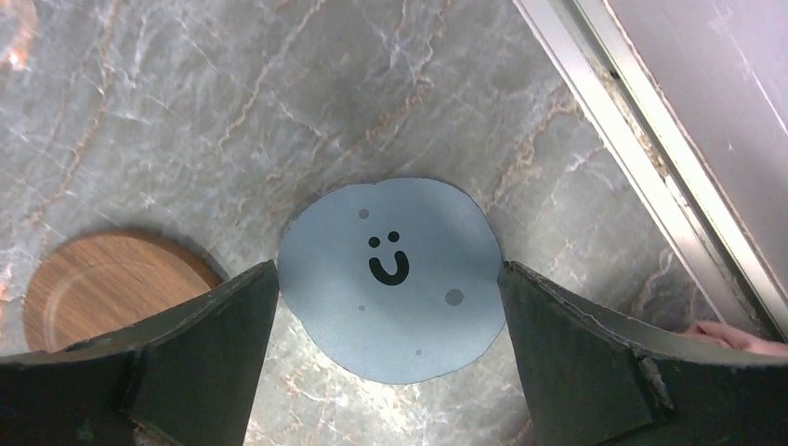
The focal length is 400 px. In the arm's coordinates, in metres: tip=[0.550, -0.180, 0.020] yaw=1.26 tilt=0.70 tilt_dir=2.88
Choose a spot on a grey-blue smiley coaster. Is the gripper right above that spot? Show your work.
Grey-blue smiley coaster: at (389, 250)
Going straight down, the gripper lands at: (387, 267)
Offset right in the picture: about 0.001 m
Offset up in the picture: about 0.007 m
Picture right, in the arm's axes = (cos(yaw), sin(yaw)) = (cos(1.26), sin(1.26)) = (0.306, 0.952)
Picture up, in the arm's axes = (-sin(yaw), cos(yaw)) = (-0.952, 0.306)
Move = offset right * picture right + offset up * picture up = 0.001 * (0.306, 0.952) + 0.007 * (-0.952, 0.306) = (-0.006, 0.003) m
Target = tip + move = (0.550, -0.180) + (-0.006, 0.003) = (0.544, -0.177) m
Length of the move = sqrt((-0.006)^2 + 0.003^2) = 0.007 m
Lined up (within 0.02 m)? 0.007 < 0.02, so yes
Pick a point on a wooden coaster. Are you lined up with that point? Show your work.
Wooden coaster: at (119, 274)
Going straight down, the gripper lands at: (387, 267)
Offset right in the picture: about -0.105 m
Offset up in the picture: about -0.004 m
Picture right, in the arm's axes = (cos(yaw), sin(yaw)) = (cos(1.26), sin(1.26)) = (0.306, 0.952)
Picture up, in the arm's axes = (-sin(yaw), cos(yaw)) = (-0.952, 0.306)
Move = offset right * picture right + offset up * picture up = -0.105 * (0.306, 0.952) + (-0.004) * (-0.952, 0.306) = (-0.028, -0.101) m
Target = tip + move = (0.550, -0.180) + (-0.028, -0.101) = (0.522, -0.281) m
Length of the move = sqrt((-0.028)^2 + (-0.101)^2) = 0.105 m
Lined up (within 0.02 m)? 0.105 >= 0.02, so no
